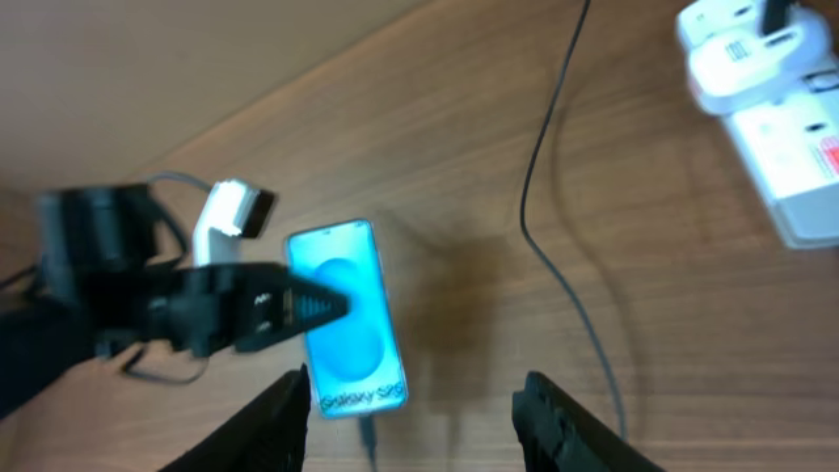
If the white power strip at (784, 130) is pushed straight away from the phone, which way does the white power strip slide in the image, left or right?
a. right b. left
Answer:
a. right
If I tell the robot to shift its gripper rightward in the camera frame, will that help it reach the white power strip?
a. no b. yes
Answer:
b. yes
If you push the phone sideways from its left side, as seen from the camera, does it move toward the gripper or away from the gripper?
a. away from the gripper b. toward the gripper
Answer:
b. toward the gripper
